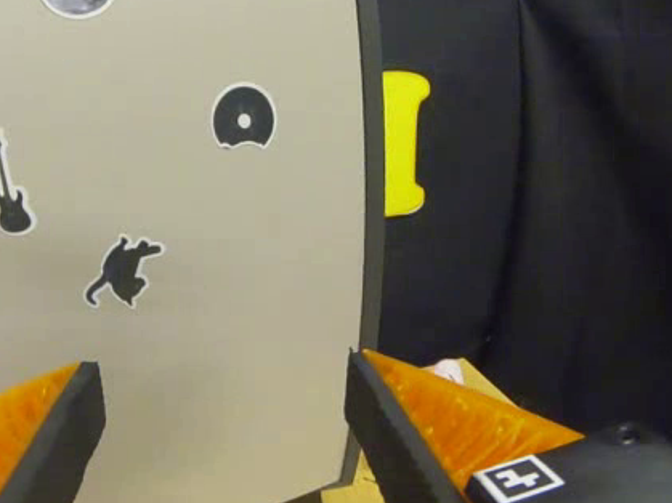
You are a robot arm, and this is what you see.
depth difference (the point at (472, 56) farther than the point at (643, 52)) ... 27 cm.
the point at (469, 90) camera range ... 120 cm.
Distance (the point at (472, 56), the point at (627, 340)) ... 86 cm.
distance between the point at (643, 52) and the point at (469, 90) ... 45 cm.
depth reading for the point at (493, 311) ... 146 cm.
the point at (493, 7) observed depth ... 117 cm.
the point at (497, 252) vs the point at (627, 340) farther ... The point at (497, 252).
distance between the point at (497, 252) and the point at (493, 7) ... 73 cm.
